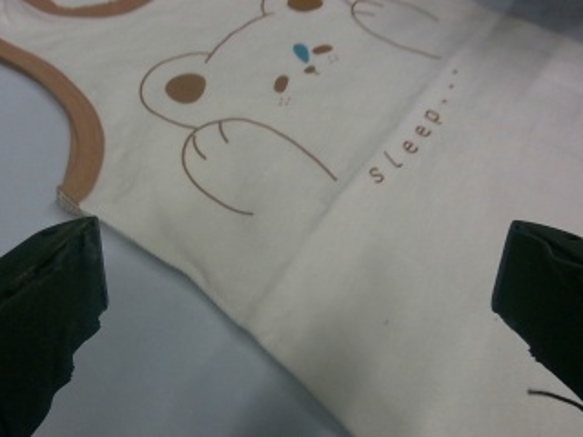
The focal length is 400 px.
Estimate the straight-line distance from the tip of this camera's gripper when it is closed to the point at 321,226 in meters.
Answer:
0.057

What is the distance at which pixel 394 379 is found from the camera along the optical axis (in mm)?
140

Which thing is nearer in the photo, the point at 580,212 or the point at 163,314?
the point at 163,314

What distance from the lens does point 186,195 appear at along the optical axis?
0.170 meters

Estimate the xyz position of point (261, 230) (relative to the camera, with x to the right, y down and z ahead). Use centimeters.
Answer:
(-1.3, 0.5, 16.5)

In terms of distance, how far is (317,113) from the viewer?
8.12 inches

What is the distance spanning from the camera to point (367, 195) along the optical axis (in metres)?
0.182

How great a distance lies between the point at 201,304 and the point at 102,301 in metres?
0.066

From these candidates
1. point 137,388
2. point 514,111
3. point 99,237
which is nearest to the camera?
point 99,237

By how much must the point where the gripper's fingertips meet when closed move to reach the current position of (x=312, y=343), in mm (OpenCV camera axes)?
(6, 37, 29)

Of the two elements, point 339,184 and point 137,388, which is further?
point 339,184

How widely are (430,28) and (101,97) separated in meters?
0.207

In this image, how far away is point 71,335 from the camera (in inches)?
2.78

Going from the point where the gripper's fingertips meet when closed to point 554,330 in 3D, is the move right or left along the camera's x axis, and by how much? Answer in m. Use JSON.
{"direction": "right", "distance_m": 0.048}

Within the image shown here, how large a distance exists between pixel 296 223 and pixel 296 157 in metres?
0.036

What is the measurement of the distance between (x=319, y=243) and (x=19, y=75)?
0.590 ft

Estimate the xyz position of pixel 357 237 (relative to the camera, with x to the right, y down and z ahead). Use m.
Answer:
(0.028, 0.008, 0.169)

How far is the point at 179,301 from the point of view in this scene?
145 mm

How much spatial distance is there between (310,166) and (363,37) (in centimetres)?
11.2

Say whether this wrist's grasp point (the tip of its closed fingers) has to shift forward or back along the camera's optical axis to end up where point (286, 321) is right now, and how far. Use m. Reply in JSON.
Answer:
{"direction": "forward", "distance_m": 0.032}

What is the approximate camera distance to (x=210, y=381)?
0.132m

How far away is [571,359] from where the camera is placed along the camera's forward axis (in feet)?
0.243

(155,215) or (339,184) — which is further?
(339,184)

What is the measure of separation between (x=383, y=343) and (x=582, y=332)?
0.081 metres

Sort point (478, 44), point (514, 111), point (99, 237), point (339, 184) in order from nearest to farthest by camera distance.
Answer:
point (99, 237), point (339, 184), point (514, 111), point (478, 44)

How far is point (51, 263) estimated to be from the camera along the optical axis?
67 mm

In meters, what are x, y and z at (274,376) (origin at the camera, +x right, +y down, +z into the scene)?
(-0.006, 0.054, 0.136)
